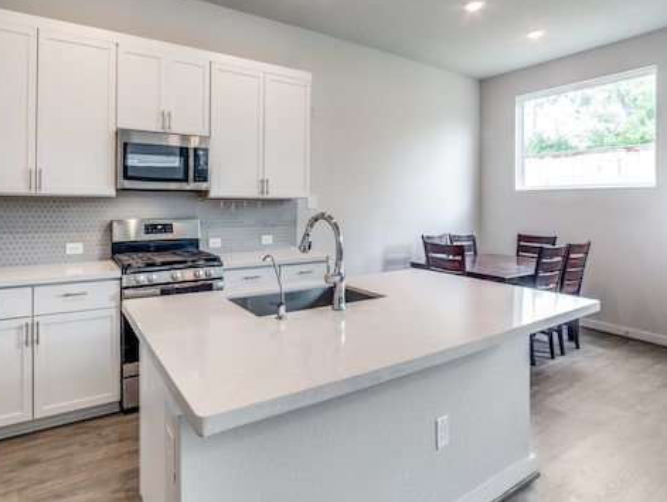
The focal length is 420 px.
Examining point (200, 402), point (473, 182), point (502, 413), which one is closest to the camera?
point (200, 402)

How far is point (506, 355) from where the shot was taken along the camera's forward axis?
6.48ft

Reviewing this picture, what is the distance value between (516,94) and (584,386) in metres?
3.54

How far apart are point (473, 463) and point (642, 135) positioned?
13.1 feet

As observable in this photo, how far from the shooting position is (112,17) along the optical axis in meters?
2.83

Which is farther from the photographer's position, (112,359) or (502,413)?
(112,359)

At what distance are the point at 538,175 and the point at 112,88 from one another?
4.71 metres

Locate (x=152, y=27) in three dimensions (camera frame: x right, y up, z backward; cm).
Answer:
(-140, 172, -300)

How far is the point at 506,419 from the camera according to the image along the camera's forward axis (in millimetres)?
2021

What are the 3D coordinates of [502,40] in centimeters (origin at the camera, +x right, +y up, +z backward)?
(169, 213, -422)

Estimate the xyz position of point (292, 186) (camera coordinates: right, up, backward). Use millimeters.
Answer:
(-359, 558, -3526)

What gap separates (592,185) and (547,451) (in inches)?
130

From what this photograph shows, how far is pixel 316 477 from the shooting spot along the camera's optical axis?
1379 millimetres

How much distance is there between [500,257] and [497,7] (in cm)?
243

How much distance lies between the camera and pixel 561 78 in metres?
4.80

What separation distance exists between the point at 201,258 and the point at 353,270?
6.42ft

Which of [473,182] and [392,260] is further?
[473,182]

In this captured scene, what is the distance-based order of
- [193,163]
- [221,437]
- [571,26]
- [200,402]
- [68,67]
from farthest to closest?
[571,26]
[193,163]
[68,67]
[221,437]
[200,402]

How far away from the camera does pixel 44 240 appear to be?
2.68m

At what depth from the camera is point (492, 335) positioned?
149cm

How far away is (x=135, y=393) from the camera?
263 cm

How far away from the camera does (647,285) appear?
435cm
